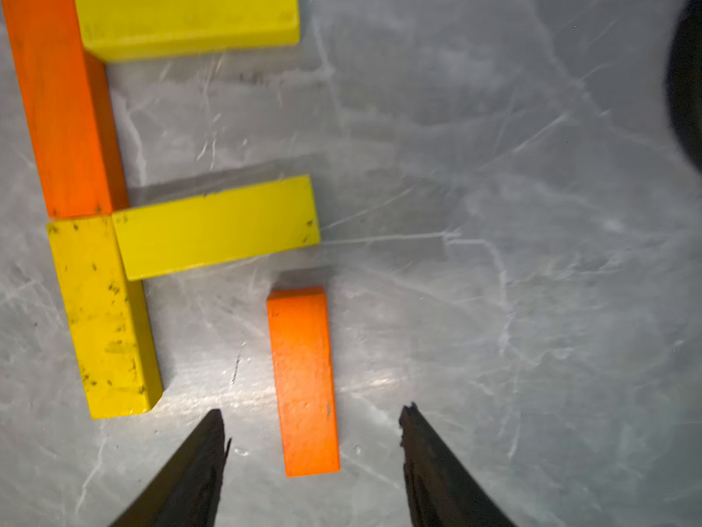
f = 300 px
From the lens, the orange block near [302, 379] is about 14.4cm away.
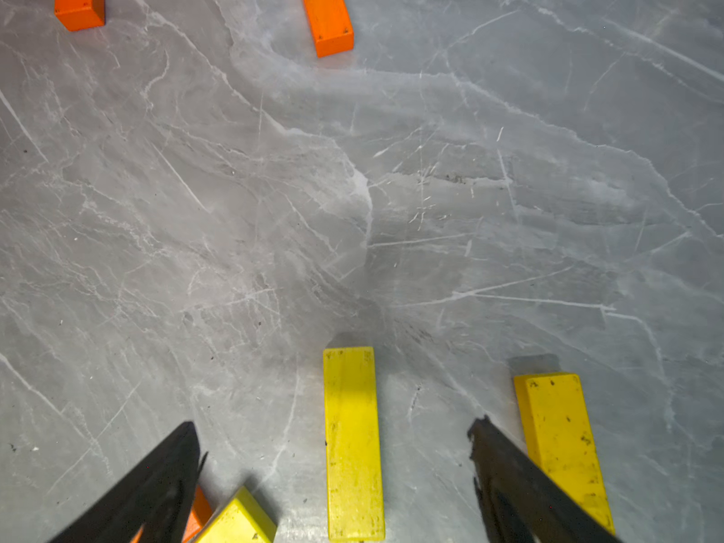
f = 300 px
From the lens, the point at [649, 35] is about 24.8cm away.
